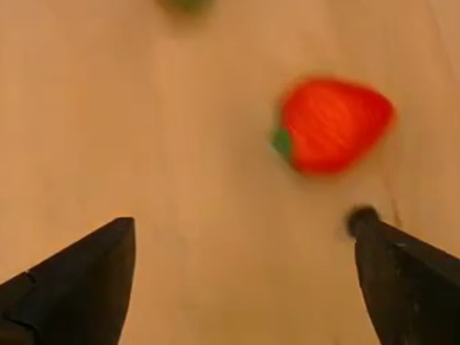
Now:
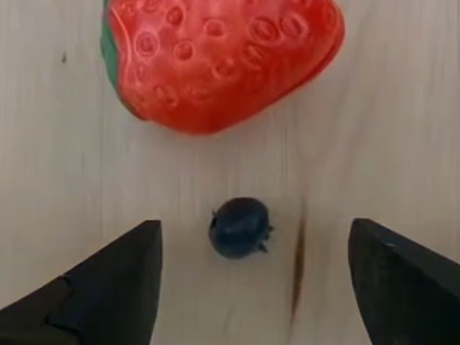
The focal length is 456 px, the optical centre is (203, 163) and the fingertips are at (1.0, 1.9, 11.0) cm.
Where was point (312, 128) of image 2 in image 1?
[388, 162]
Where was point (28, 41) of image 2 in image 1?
[224, 146]
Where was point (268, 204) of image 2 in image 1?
[376, 209]
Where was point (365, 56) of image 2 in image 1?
[409, 116]
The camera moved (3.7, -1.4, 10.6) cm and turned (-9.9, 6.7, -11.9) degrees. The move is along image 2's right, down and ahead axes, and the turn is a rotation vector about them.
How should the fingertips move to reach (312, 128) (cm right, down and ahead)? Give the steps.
In image 1: (388, 162)
Lens distortion: small, but the parallax is too slight for a reliable depth
Estimated depth: about 12.4 cm
Right of the camera = (x - centre x) * depth / focal length = (312 - 203) * 12.4 / 456 = 3.0 cm
Down from the camera = (y - centre y) * depth / focal length = (128 - 163) * 12.4 / 456 = -1.0 cm
Offset = (right, down, depth) - fingertips = (3.0, -1.0, 12.4) - (1.0, 1.9, 11.0) = (2.0, -2.9, 1.4) cm
Is that point where the fingertips would close? no
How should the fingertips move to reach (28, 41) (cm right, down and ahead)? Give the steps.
In image 1: (224, 146)
Lens distortion: small
Without the rotation = (224, 146) rotated by (9.9, -6.7, 11.9) degrees = (182, 65)
Disparity in x = 182 - 28 = 154 px
Pixels from centre = 182 - 203 = -21 px
Depth = (focal length * move right - pixels from centre * move ahead) / disparity = (456 * 3.7 - (-21) * 10.6) / 154 = (1687.2 - (-222.6)) / 154 = 1909.8 / 154 = 12.4 cm
Right of the camera = (x - centre x) * depth / focal length = (28 - 203) * 12.4 / 456 = -4.8 cm
Down from the camera = (y - centre y) * depth / focal length = (41 - 163) * 12.4 / 456 = -3.3 cm
Offset = (right, down, depth) - fingertips = (-4.8, -3.3, 12.4) - (1.0, 1.9, 11.0) = (-5.8, -5.2, 1.4) cm
Is that point where the fingertips would close? no
